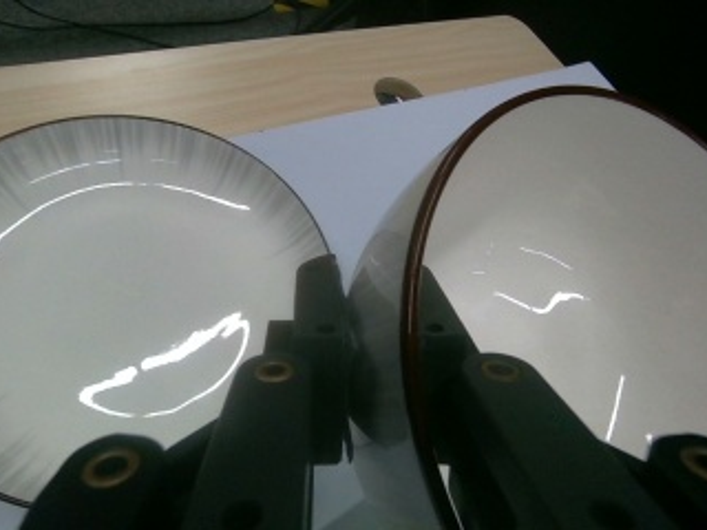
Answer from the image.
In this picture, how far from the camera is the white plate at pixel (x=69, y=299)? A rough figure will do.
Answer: Approx. 20 centimeters.
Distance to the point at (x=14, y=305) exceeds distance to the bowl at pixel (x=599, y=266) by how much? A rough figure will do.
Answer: Approx. 7 centimeters.
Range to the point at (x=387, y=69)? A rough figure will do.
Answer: Approx. 42 centimeters.
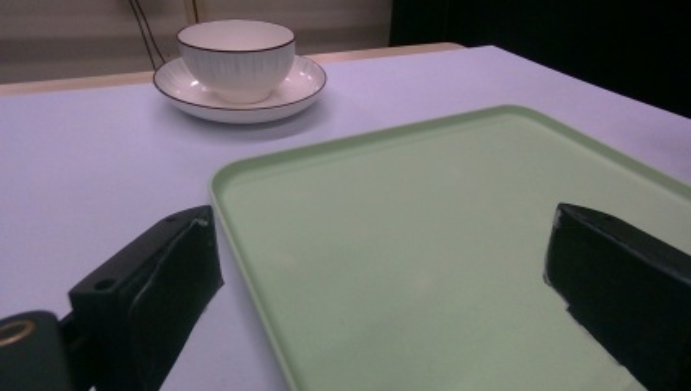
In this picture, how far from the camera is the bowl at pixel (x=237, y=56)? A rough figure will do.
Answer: Approx. 32 centimeters.
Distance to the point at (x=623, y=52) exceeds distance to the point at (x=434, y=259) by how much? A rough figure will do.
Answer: Approx. 56 centimeters.
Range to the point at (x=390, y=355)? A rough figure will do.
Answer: Approx. 19 centimeters.
